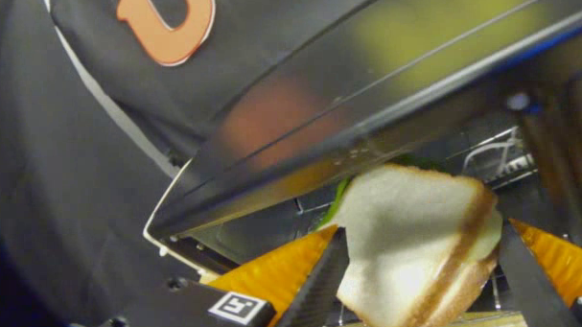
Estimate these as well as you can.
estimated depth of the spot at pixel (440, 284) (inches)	4.9
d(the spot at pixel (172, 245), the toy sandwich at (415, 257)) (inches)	7.2
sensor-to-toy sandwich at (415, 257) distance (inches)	5.3
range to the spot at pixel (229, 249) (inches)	10.1
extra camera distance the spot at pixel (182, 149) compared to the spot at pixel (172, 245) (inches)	25.6
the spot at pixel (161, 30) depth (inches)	25.6
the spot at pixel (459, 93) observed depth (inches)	2.4
